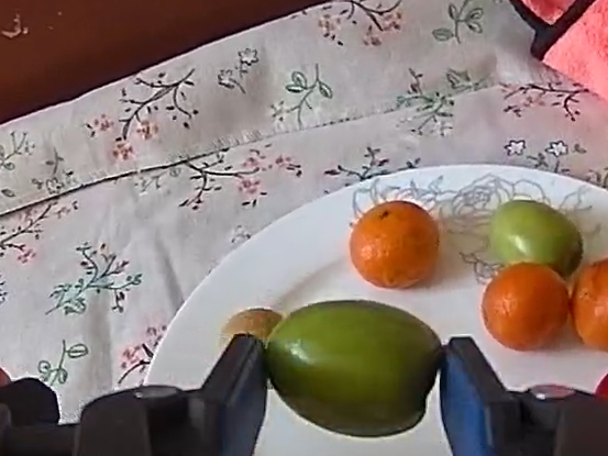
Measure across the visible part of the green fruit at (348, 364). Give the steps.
Real size: about 2.3 cm
Edge pixels: (330, 431), (367, 300)
Size in the image = sqrt((367 - 330)^2 + (431 - 300)^2) = 136 px
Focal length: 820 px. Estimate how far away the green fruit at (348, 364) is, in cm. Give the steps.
Depth = focal length * real size / size in the image = 820 * 2.3 / 136 = 13.9 cm
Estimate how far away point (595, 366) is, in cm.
25.8
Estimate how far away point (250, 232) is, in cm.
35.7
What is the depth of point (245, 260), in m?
0.323
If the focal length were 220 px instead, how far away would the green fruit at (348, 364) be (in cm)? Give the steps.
Depth = focal length * real size / size in the image = 220 * 2.3 / 136 = 3.7 cm
